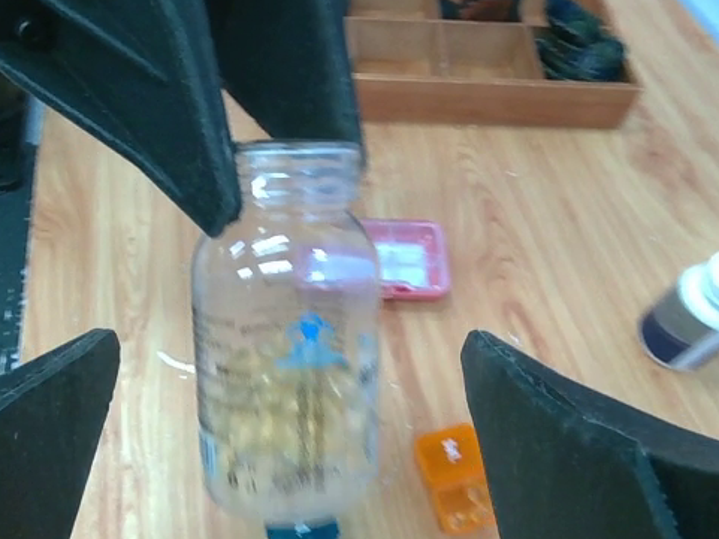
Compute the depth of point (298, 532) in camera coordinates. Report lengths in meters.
0.32

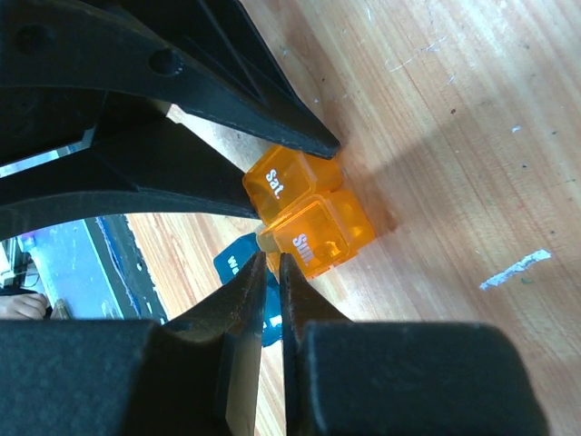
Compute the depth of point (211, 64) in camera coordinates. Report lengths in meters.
0.13

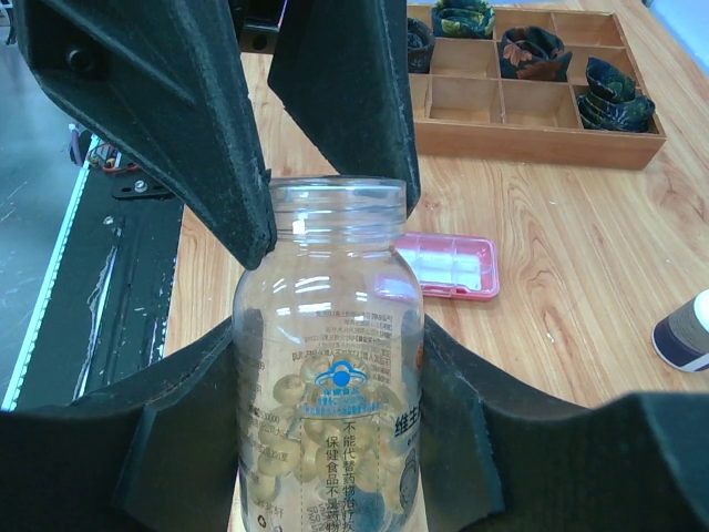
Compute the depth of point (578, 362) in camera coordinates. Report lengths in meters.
0.38

